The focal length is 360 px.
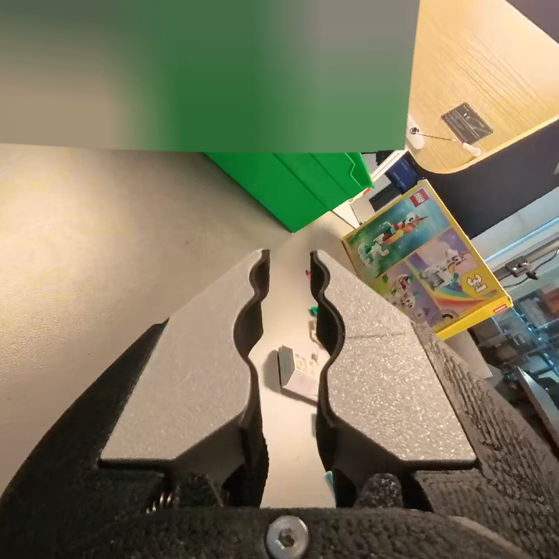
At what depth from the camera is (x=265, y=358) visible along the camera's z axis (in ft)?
0.830

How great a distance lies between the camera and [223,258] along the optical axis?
0.931 feet

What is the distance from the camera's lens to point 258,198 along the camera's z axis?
0.386 meters

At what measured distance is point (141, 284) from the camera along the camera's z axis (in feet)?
0.682

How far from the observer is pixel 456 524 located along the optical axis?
0.051m

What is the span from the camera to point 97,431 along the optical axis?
7.0cm

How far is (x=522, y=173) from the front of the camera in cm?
183.9

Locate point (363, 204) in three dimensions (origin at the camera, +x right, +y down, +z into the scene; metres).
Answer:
(0.195, -0.171, 0.833)

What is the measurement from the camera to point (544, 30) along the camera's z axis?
140.8 centimetres

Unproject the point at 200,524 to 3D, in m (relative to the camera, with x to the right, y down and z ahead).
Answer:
(-0.011, 0.035, 0.051)

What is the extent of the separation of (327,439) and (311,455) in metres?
0.176

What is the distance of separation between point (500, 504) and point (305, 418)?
203mm

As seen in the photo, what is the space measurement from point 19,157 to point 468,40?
0.642 m

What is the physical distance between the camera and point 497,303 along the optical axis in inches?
15.51

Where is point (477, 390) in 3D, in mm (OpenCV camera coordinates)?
(42, 23, 75)
